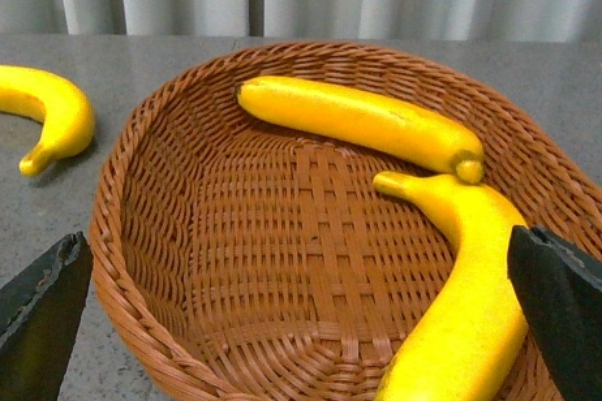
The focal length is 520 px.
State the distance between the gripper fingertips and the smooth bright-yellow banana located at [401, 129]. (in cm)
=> 27.8 centimetres, roughly.
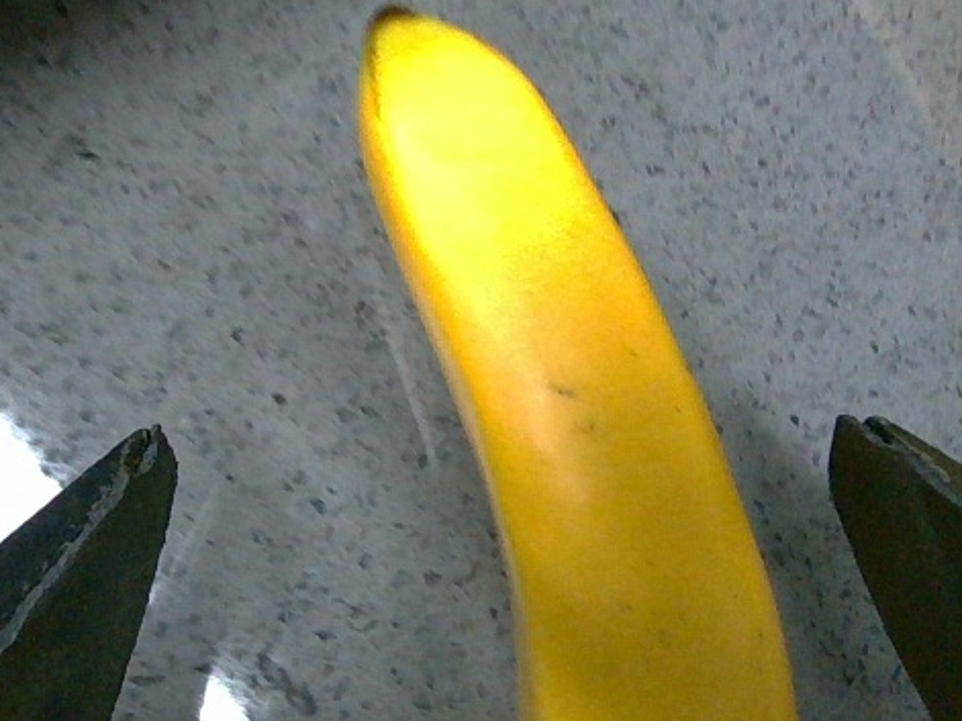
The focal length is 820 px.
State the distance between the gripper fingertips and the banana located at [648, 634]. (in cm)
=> 3.3 centimetres, roughly.
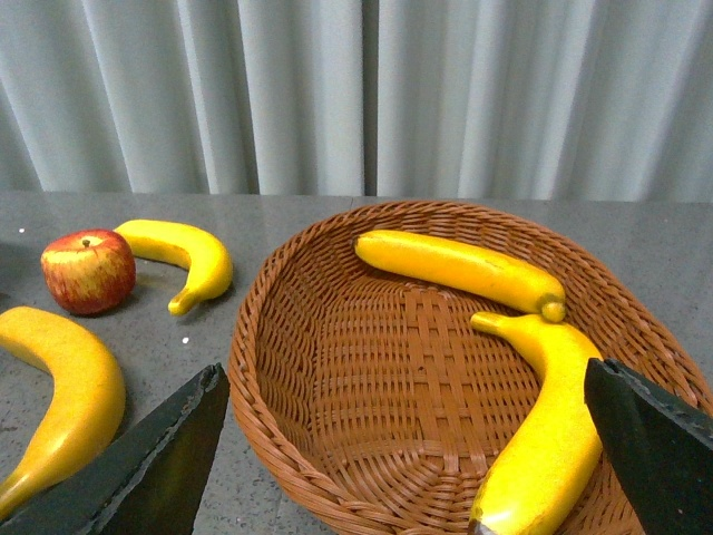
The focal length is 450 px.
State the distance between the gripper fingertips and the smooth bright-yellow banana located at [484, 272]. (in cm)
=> 28.2 centimetres, roughly.
